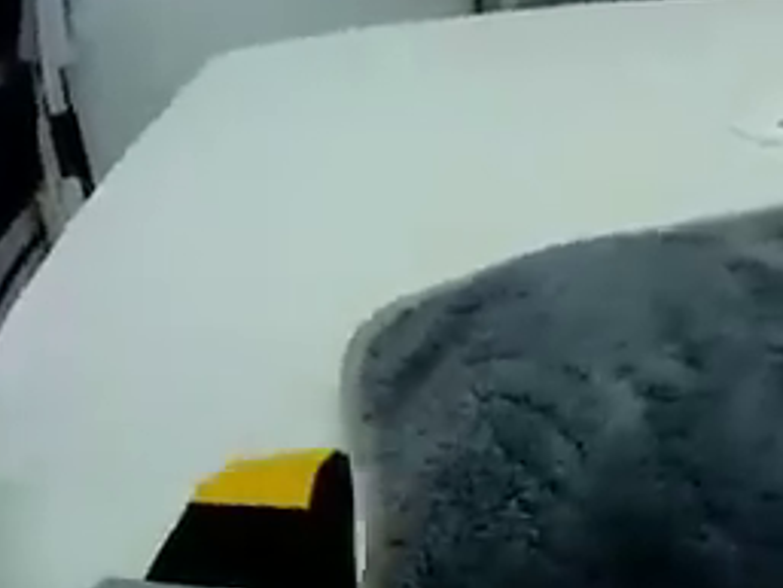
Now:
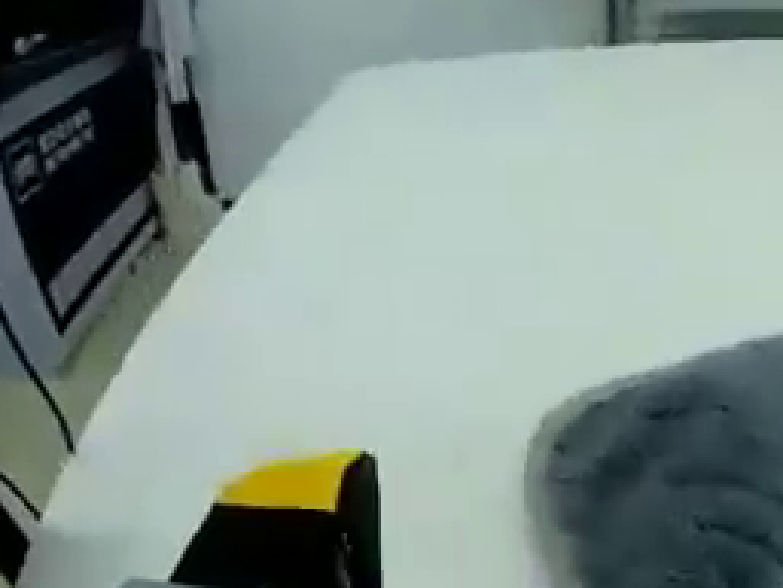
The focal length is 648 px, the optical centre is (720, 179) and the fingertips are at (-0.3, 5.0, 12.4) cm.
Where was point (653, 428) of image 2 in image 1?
[456, 321]
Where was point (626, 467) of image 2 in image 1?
[427, 360]
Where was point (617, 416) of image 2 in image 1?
[427, 318]
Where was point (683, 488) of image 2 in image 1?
[471, 367]
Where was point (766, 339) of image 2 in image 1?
[579, 242]
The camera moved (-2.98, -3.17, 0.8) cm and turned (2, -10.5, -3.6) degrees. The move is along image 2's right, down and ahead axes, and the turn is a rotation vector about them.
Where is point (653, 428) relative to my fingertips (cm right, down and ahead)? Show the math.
Match in image 1: (456, 321)
Lens distortion: noticeable, but triangulation still works here
With the camera's turn undone = (456, 321) rotated by (-2, 10.5, 3.6) degrees = (576, 324)
Disparity in y = 324 - 428 = -104 px
Pixels from centre = 324 - 179 = 145 px
Depth = (focal length * move down - pixels from centre * move ahead) / disparity = (648 * (-3.17) - 145 * 0.8) / (-104) = (-2054.16 - 116) / (-104) = -2170.16 / (-104) = 20.9 cm
Right of the camera: about -2.3 cm
Down from the camera: about 8.5 cm
From the fingertips = (right, down, depth) - fingertips = (-2.3, 8.5, 20.9) - (-0.3, 5.0, 12.4) = (-2.0, 3.5, 8.5) cm
If I closed now, would that point be between the fingertips? no
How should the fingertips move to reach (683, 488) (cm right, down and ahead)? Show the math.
Match in image 1: (471, 367)
Lens distortion: too large to triangulate
Estimated depth: about 17.4 cm
Right of the camera: about -1.1 cm
Down from the camera: about 9.1 cm
From the fingertips = (right, down, depth) - fingertips = (-1.1, 9.1, 17.4) - (-0.3, 5.0, 12.4) = (-0.8, 4.1, 5.0) cm
If I closed now, would that point be between the fingertips? no
